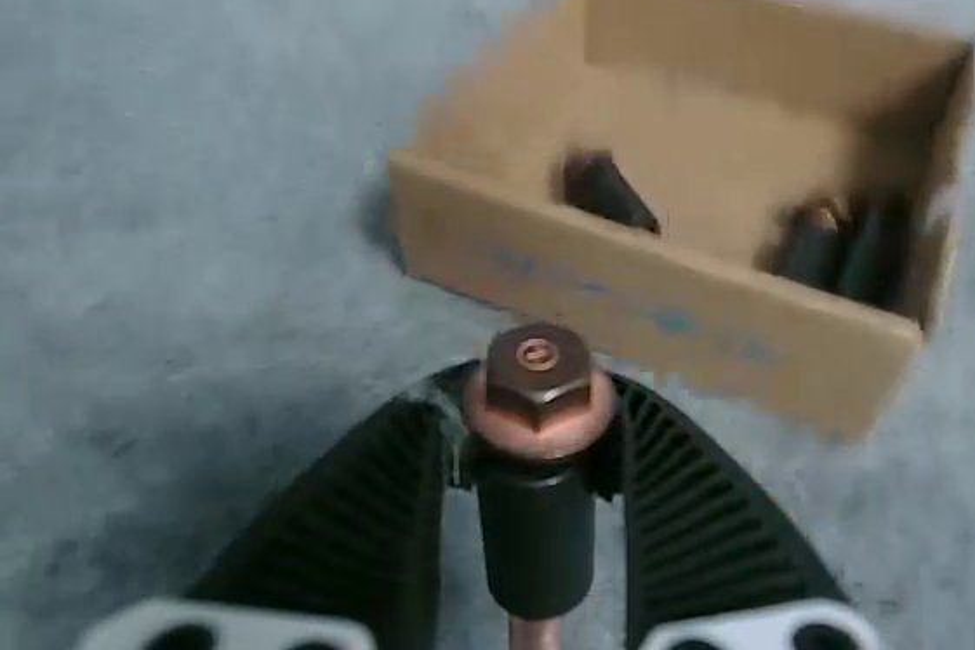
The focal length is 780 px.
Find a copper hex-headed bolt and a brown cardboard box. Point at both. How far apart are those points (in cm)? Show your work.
Copper hex-headed bolt: at (539, 364), depth ~ 11.0 cm
Brown cardboard box: at (739, 103), depth ~ 33.4 cm
Difference in the image plane ~ 10.5 cm
Depth difference = 33.4 - 11.0 = 22.4 cm
Total distance = sqrt(difference in the image plane**2 + depth difference**2) = sqrt(10.5**2 + 22.4**2) = 24.7 cm
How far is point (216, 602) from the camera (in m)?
0.075
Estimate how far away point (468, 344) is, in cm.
24.6
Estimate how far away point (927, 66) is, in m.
0.294
